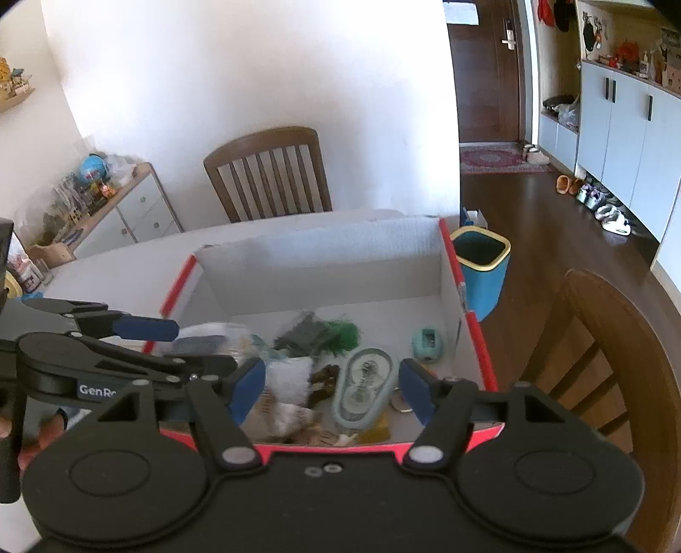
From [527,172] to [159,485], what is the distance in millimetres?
2723

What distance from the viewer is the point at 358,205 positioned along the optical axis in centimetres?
130.3

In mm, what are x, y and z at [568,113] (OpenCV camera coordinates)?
(1746, -1311, 1579)

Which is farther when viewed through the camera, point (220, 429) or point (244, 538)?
point (220, 429)

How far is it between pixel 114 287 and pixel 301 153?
80.9 centimetres

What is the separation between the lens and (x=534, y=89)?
1852mm

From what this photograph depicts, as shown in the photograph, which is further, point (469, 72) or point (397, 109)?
point (469, 72)

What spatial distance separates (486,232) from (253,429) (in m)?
1.150

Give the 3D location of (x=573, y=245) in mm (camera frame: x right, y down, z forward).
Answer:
(1340, -247, 1387)

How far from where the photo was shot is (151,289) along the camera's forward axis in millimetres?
509

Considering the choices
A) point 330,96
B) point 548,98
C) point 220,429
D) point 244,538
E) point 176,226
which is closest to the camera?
point 244,538

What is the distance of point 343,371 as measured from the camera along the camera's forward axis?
0.257m

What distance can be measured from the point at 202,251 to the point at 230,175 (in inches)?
37.11

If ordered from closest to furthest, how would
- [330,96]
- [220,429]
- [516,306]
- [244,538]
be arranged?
[244,538]
[220,429]
[330,96]
[516,306]

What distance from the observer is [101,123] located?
100.2cm

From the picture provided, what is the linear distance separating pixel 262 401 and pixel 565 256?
1.732 meters

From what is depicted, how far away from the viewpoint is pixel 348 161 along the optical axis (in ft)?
3.820

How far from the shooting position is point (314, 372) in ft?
1.006

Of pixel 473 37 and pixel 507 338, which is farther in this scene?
pixel 473 37

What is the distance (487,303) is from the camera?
1.145m

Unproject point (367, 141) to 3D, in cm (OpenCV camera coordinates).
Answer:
(12.7, -56.2, 110.2)

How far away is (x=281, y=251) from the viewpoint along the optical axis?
33.5cm

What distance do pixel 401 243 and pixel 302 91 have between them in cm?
95.5
